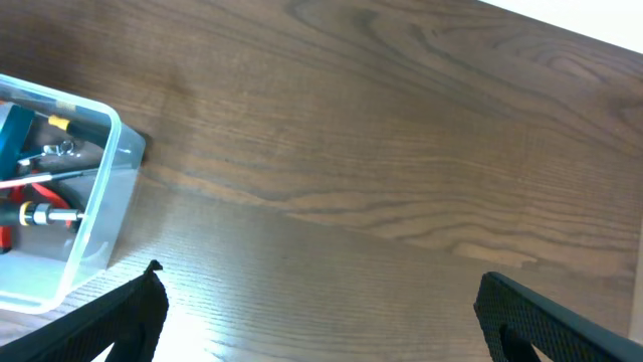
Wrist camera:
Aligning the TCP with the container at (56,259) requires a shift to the left.
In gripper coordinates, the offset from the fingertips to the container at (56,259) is 29.4 cm to the left, 16.0 cm down and 21.7 cm forward.
